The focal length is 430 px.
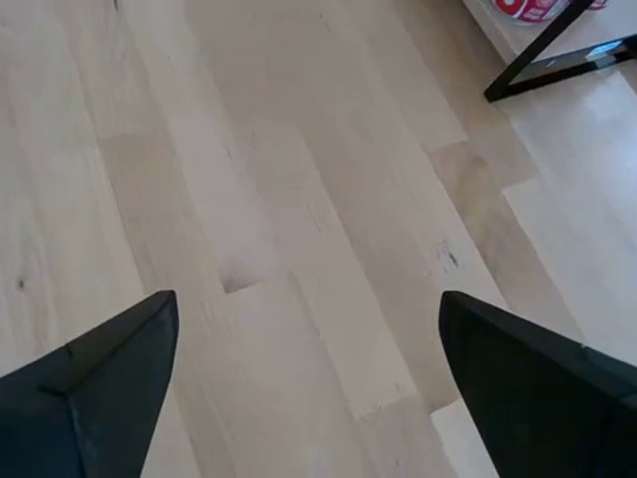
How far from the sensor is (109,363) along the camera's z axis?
6.4cm

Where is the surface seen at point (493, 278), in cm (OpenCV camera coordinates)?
(12.7, 2.9, 33.0)

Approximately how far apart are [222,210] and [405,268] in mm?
135

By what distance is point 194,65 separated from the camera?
1.058 ft

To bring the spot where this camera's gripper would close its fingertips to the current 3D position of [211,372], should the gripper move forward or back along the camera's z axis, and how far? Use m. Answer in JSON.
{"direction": "forward", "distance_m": 0.141}

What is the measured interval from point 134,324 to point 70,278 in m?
0.202

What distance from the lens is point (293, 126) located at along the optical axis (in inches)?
12.92

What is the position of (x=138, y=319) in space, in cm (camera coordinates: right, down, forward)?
(-3.6, 1.6, 8.2)

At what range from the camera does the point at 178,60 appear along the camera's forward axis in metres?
0.321

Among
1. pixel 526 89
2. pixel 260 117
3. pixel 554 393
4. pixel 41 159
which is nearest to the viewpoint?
pixel 554 393

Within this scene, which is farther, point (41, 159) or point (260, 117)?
point (260, 117)

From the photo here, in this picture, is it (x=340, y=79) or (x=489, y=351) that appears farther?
(x=340, y=79)

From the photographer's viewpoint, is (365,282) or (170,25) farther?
(170,25)

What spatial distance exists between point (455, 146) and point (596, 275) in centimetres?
14.9

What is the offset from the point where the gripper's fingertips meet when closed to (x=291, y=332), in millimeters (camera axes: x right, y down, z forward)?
(-18, 41, 163)

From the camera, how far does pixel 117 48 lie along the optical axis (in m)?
0.309

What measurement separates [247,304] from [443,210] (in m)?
0.168

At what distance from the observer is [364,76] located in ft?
1.199

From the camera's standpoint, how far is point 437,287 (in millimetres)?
314

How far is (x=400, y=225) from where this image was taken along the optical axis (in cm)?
32.4

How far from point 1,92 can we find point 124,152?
9.3cm

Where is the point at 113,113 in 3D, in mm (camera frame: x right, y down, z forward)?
(-145, -89, 290)

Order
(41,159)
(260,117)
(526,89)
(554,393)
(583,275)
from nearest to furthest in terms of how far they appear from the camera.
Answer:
(554,393)
(41,159)
(260,117)
(583,275)
(526,89)

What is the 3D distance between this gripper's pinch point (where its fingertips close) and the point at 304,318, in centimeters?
17.2

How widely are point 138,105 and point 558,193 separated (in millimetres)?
343

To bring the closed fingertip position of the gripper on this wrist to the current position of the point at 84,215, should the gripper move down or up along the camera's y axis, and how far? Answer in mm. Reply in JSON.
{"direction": "up", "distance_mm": 33}

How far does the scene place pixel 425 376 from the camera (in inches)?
11.35
